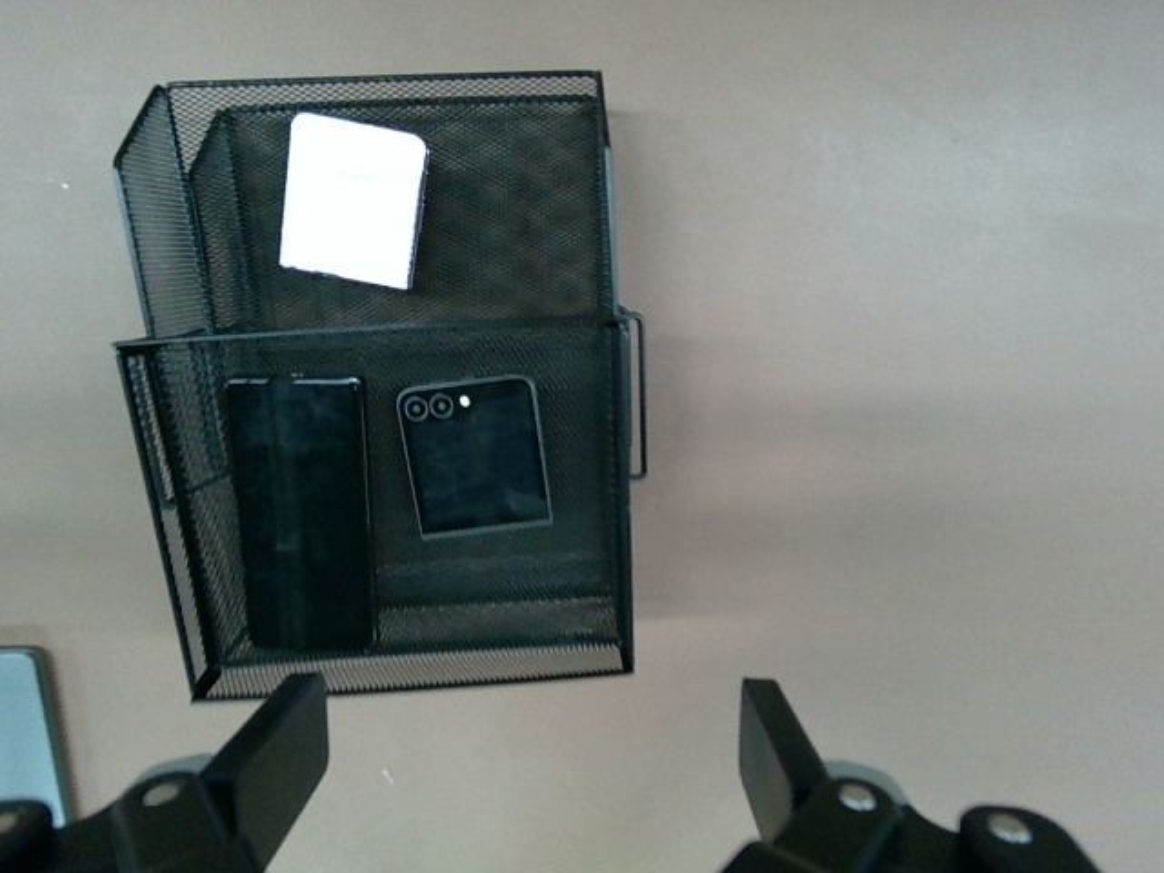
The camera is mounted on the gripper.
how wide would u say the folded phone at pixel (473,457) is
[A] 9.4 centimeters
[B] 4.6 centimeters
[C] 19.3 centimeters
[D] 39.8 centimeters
[A]

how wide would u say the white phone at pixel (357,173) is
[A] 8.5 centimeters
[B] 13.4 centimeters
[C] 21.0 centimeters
[A]

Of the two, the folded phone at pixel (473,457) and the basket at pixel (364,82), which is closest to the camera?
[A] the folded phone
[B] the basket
[B]

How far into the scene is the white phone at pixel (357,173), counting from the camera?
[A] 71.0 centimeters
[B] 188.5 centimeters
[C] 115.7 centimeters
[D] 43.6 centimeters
[D]

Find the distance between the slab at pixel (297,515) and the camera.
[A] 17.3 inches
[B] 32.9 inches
[A]

